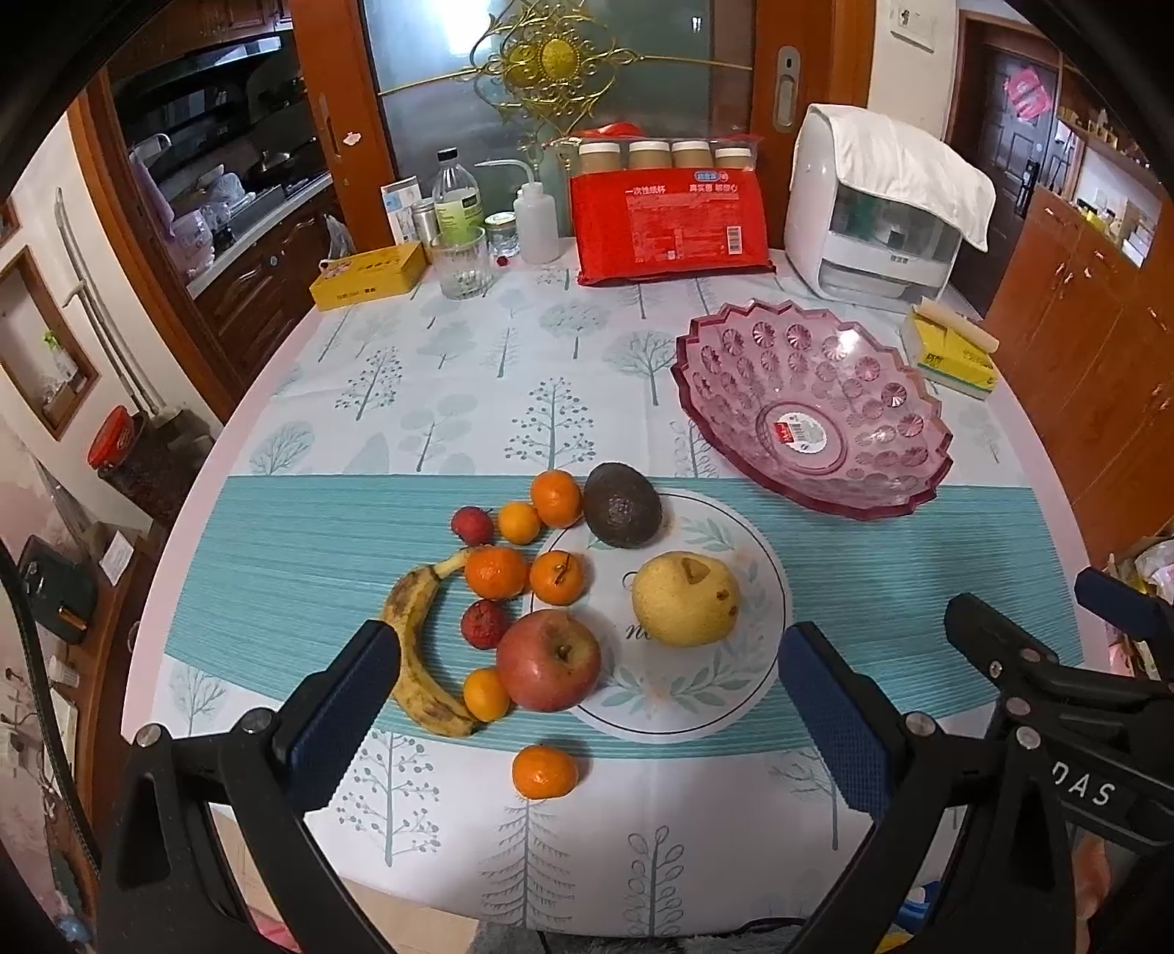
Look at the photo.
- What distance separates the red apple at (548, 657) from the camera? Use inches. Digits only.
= 9.9
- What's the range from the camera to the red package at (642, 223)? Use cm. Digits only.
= 50.3
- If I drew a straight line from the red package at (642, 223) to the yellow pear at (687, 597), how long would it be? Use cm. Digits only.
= 47.8
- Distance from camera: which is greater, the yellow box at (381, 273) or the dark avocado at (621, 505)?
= yellow box
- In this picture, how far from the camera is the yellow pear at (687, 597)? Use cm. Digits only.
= 26.7
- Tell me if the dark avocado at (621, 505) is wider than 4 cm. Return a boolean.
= true
